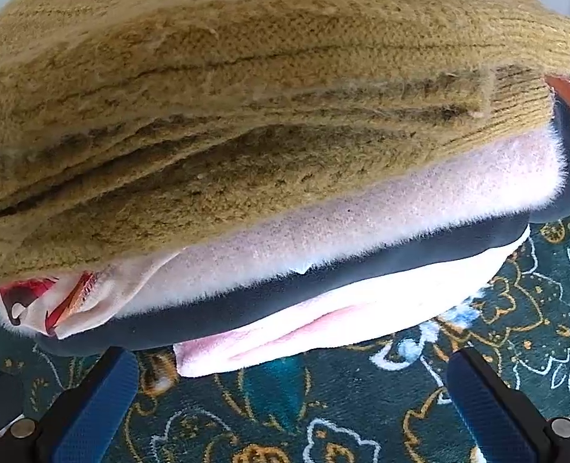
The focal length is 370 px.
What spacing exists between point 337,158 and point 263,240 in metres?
0.04

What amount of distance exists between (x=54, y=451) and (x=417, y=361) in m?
0.24

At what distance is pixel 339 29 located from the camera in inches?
3.07

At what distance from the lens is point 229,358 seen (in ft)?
0.79

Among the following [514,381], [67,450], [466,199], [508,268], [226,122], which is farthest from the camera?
[508,268]

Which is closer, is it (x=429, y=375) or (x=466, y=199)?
(x=466, y=199)

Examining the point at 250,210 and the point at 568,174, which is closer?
the point at 250,210

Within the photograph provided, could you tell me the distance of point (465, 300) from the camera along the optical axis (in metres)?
0.26

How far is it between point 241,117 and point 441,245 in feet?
0.42

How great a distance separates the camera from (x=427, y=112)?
104 millimetres

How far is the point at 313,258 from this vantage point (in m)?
0.15

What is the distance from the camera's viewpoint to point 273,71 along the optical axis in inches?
3.24

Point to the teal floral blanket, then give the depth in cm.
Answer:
(267, 438), 22.0 cm

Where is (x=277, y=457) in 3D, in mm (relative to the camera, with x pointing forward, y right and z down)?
(211, -6, 150)

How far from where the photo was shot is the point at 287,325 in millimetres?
230

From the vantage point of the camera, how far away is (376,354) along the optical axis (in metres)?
0.25

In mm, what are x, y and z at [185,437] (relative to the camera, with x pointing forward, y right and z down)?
(223, -71, 144)

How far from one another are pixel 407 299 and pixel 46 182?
20.8cm
